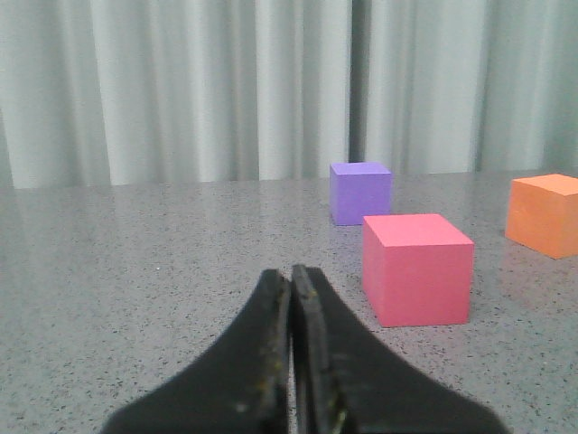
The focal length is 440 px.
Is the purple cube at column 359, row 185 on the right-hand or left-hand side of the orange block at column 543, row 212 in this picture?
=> Left
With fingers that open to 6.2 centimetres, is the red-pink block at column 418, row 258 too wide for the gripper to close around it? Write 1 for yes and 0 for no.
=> 1
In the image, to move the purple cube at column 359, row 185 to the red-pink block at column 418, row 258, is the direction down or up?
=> Down
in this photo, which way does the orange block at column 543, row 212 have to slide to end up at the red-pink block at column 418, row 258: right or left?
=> Left
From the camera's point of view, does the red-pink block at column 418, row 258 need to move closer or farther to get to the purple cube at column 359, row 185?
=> Farther
